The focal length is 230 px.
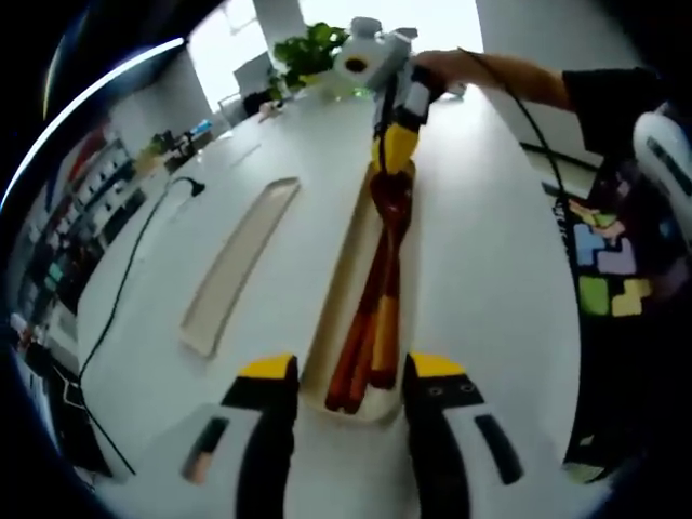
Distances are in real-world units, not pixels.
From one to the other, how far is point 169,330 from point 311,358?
6.88 inches

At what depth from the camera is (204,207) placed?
333 millimetres

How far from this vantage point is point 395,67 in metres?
0.18

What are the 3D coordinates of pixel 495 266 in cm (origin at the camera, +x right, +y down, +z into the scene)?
(10.8, 0.8, 14.8)

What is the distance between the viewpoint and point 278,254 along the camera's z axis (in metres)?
0.21

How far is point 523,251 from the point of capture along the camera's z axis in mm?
148

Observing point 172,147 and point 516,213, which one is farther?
point 172,147

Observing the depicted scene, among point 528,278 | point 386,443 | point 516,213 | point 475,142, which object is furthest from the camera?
point 475,142

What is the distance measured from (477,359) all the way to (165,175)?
9.771ft

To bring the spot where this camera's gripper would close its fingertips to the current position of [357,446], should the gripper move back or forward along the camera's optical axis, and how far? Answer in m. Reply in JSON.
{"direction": "back", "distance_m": 0.030}

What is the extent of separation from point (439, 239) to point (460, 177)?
0.338 ft

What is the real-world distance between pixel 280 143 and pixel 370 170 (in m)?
0.32

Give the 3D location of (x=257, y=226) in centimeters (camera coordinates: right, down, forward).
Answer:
(-11.0, -3.5, 24.4)

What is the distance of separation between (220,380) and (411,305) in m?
0.15

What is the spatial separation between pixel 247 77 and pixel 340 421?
3234 mm

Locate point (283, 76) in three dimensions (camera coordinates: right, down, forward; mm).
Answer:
(-273, -711, 653)

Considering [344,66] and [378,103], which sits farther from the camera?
[378,103]

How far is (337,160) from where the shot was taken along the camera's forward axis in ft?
1.02

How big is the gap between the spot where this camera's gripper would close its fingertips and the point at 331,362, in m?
0.02

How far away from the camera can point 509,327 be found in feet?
0.38

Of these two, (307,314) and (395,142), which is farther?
(395,142)

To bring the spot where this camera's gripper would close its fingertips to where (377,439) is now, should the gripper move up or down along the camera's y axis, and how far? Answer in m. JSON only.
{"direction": "down", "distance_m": 0.051}

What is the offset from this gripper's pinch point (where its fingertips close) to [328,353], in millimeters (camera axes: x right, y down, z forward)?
(-13, 11, 10)

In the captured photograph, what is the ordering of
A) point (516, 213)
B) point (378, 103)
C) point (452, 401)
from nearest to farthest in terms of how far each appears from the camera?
point (452, 401)
point (516, 213)
point (378, 103)

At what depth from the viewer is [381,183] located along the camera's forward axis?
0.643ft

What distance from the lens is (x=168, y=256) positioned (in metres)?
0.27

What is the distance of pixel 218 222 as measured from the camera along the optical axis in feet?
0.92
